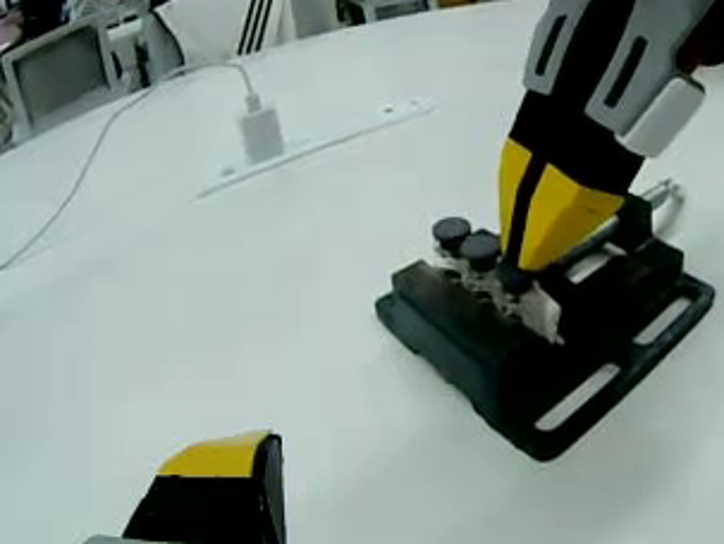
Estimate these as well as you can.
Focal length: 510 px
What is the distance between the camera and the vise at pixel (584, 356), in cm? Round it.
23 cm
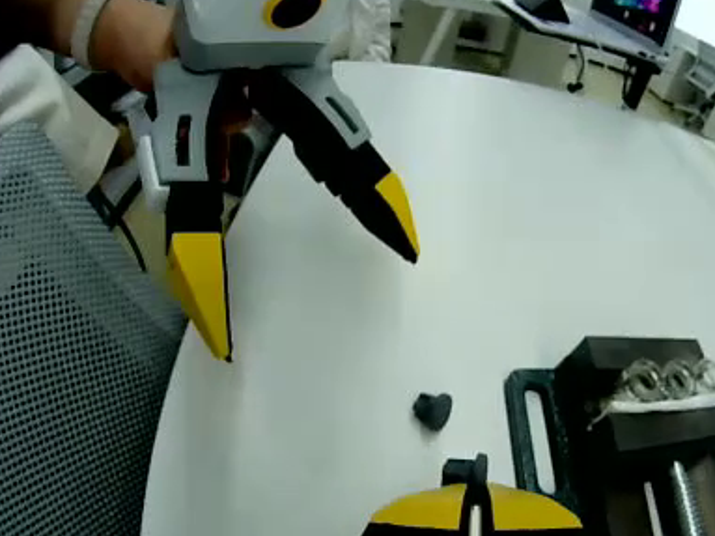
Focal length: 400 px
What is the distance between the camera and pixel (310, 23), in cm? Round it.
16 cm
